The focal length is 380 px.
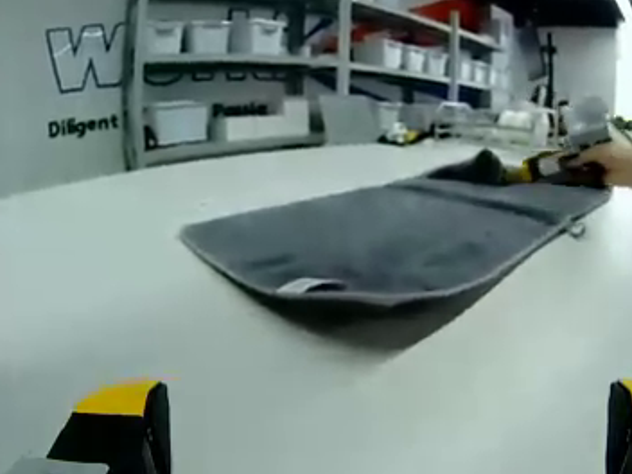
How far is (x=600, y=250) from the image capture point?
1.113 ft

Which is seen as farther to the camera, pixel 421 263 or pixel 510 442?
pixel 421 263

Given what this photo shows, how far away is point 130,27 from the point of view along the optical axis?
216.7cm

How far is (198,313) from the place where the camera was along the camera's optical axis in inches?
10.85

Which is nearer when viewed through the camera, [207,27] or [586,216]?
[586,216]

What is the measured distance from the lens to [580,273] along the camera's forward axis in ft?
0.965

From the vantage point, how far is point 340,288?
0.285 meters

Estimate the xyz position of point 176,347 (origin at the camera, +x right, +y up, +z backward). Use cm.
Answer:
(-9.4, -7.2, -23.4)

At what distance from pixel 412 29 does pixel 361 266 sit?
3958 millimetres

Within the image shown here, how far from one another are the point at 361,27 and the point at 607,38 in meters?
4.281

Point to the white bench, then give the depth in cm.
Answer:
[343, 458], 14.7 cm

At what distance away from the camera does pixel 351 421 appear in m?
0.169

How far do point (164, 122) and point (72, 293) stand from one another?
7.241 feet

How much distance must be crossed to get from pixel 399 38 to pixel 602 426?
14.479 ft

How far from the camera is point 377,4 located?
8.948 ft

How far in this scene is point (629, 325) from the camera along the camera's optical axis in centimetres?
20.3

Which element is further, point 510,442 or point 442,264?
point 442,264

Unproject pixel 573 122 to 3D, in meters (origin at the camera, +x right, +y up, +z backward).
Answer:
(0.364, 0.165, -0.439)

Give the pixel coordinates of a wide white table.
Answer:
(20, 259)
